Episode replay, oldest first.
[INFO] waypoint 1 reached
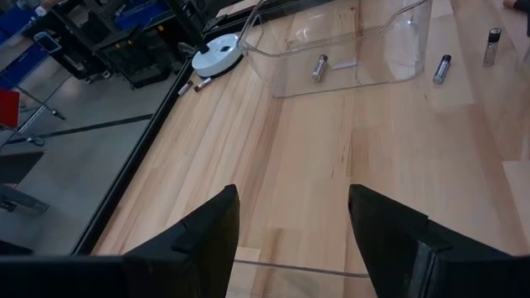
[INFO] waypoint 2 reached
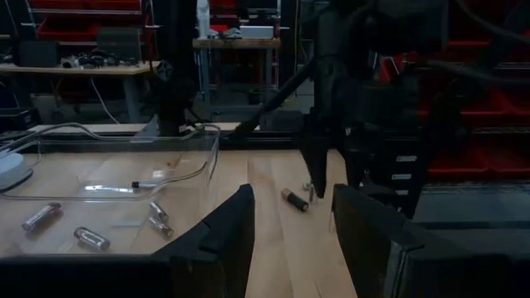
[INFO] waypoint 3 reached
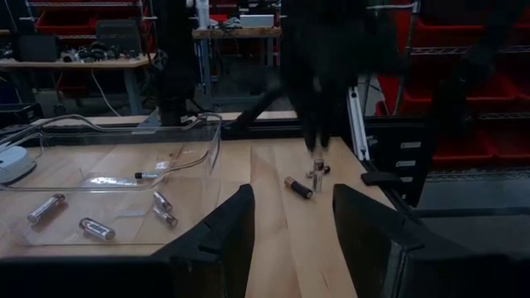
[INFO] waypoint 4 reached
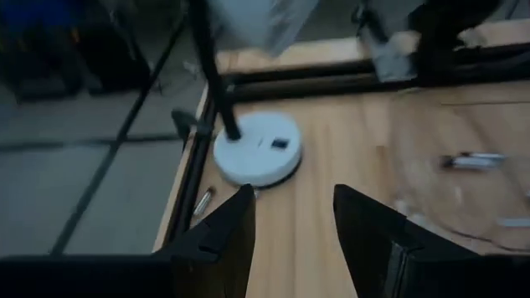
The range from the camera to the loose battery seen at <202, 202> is 0.36 m.
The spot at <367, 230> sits 0.08 m from the camera.
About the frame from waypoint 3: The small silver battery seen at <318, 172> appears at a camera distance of 0.40 m.
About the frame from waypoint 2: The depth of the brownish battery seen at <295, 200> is 0.40 m.
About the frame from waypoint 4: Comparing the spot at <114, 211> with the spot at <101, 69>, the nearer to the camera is the spot at <114, 211>.
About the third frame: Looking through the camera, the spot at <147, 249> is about 0.30 m away.
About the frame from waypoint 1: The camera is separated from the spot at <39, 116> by 3.84 m.
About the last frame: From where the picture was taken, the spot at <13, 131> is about 2.07 m away.
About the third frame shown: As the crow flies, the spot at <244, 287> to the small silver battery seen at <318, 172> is 0.33 m.
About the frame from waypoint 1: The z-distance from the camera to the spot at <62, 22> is 3.26 m.
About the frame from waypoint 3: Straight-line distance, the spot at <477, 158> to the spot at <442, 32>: 0.79 m.
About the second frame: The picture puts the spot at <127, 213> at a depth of 0.38 m.
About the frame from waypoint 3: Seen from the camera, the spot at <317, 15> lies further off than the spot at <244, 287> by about 0.17 m.
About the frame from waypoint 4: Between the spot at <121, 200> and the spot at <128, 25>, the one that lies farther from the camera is the spot at <128, 25>.
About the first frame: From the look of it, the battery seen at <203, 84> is 0.59 m from the camera.
